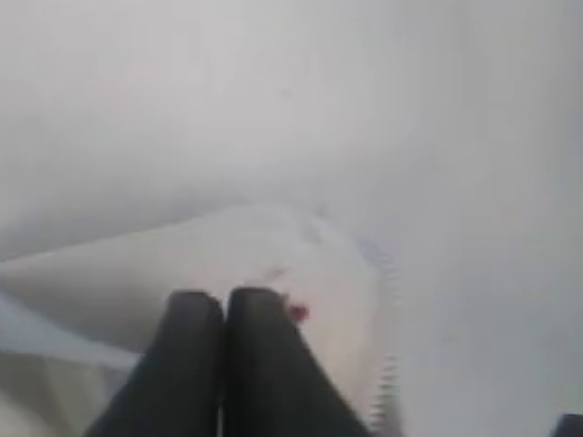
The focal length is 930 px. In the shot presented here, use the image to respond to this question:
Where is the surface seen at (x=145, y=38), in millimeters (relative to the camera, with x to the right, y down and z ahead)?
(-49, -60, 305)

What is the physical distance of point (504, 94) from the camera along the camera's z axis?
51.0 centimetres

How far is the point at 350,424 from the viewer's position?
0.089m

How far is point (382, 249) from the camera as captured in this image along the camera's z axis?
0.426m

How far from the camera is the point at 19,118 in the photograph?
270mm

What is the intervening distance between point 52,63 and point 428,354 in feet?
0.837

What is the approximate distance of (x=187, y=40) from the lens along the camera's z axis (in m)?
0.320

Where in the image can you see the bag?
(179, 255)

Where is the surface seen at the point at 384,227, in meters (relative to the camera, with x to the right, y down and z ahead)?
(0.041, 0.003, 0.426)

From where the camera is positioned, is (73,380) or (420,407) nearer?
(73,380)

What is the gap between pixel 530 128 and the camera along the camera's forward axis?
0.537 meters

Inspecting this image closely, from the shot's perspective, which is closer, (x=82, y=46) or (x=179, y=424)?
(x=179, y=424)

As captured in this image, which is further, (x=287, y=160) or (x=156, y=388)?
(x=287, y=160)

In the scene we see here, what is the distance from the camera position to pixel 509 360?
532 mm

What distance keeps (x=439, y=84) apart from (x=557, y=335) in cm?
19.7

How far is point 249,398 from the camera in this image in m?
0.093

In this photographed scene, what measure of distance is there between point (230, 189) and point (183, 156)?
0.090ft

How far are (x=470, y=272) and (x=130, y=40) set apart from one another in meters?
0.254
